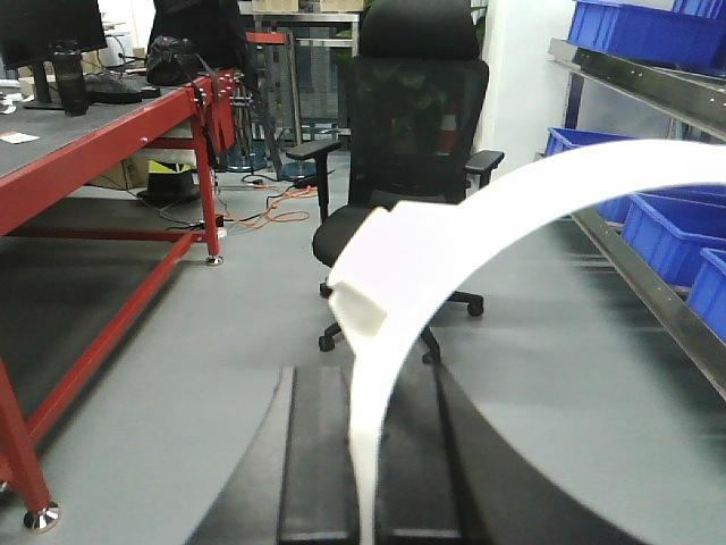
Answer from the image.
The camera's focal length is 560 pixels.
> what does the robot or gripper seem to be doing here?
holding a curved white object
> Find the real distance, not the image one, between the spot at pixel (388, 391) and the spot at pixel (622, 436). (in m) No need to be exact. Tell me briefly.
They're about 1.7 m apart.
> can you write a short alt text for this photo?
a gripper's view of a workspace with a desk, a chair and storage shelving.
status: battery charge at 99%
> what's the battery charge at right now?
the battery charge is at 99%.
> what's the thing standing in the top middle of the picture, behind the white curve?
it's a black office chair with armrests and a headrest.
